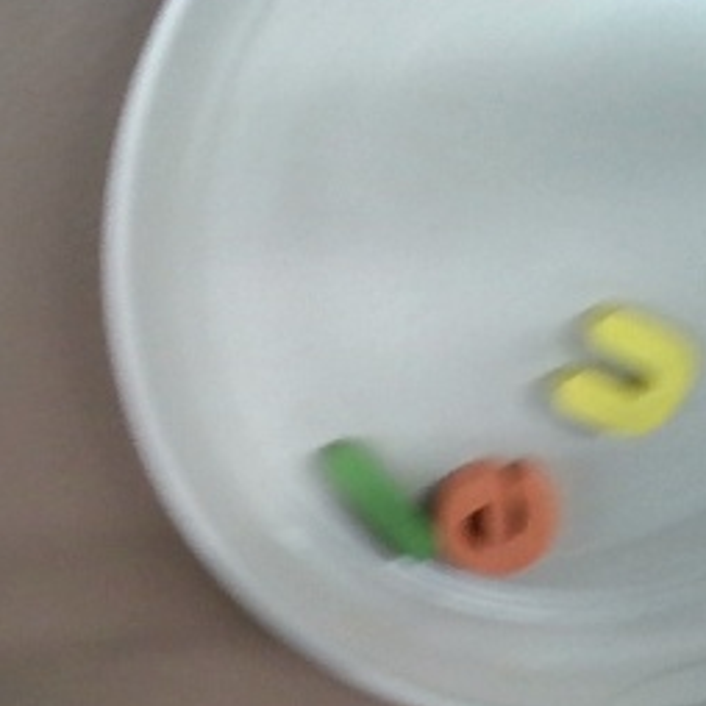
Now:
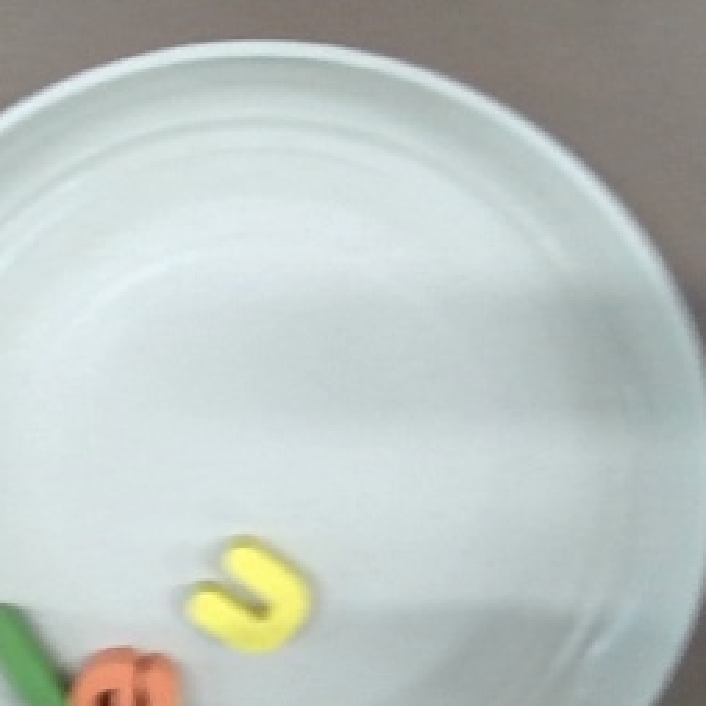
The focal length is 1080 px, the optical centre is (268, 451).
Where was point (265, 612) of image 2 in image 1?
[644, 387]
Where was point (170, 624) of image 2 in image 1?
[536, 421]
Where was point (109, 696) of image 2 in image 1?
[479, 516]
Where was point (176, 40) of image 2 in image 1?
out of view
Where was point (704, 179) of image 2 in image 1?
out of view
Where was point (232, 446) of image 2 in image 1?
[583, 199]
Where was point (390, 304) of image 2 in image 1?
out of view
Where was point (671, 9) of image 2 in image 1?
out of view
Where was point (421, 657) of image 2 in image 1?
out of view
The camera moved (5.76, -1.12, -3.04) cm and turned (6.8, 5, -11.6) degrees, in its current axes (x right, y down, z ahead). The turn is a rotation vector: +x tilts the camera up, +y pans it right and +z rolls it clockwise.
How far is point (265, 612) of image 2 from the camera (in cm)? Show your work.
Same point in image 1: (644, 387)
Lens distortion: small
With the camera's turn undone = (644, 387) rotated by (-6.8, -5, 11.6) degrees = (535, 580)
Shift in x = 535 - 265 = 270 px
Pixels from centre = 535 - 268 = 267 px
Depth = (focal length · move right - pixels from centre · move ahead) / shift = (1080 · 5.76 - 267 · (-3.04)) / 270 = (6220.8 - (-811.68)) / 270 = 7032.48 / 270 = 26.0 cm
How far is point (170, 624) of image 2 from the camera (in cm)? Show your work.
Same point in image 1: (536, 421)
Lens distortion: small
With the camera's turn undone = (536, 421) rotated by (-6.8, -5, 11.6) degrees = (427, 593)
Shift in x = 427 - 170 = 257 px
Pixels from centre = 427 - 268 = 159 px
Depth = (focal length · move right - pixels from centre · move ahead) / shift = (1080 · 5.76 - 159 · (-3.04)) / 257 = (6220.8 - (-483.36)) / 257 = 6704.16 / 257 = 26.1 cm
